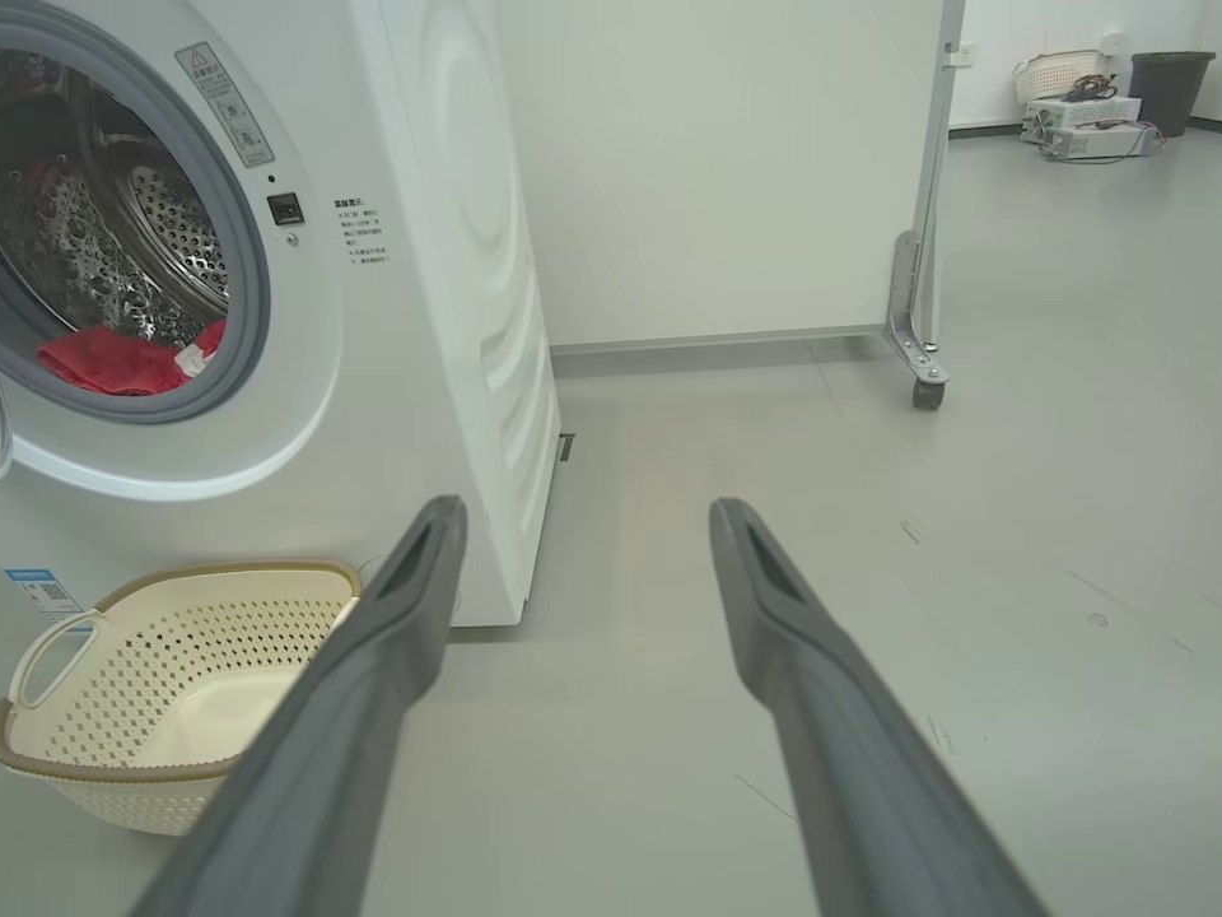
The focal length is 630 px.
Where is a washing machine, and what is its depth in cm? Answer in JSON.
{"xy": [63, 131], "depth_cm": 58.4}
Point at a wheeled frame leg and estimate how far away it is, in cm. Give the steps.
Location: (905, 252)
Edges: (895, 248), (927, 409)
Size in pixels = sqrt((927 - 895)^2 + (409 - 248)^2) = 164 px
Actual size: about 25.9 cm
Distance = focal length * actual size / size in pixels = 630 * 25.9 / 164 = 99.5 cm
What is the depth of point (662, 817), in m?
0.520
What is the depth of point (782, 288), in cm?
101.3
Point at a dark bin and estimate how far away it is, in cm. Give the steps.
Location: (1166, 78)
Edges: (1171, 52), (1171, 136)
Size in pixels = 136 - 52 = 84 px
Actual size: about 27.2 cm
Distance = focal length * actual size / size in pixels = 630 * 27.2 / 84 = 204.0 cm
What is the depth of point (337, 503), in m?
0.582
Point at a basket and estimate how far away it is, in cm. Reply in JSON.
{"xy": [1048, 74], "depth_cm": 212.4}
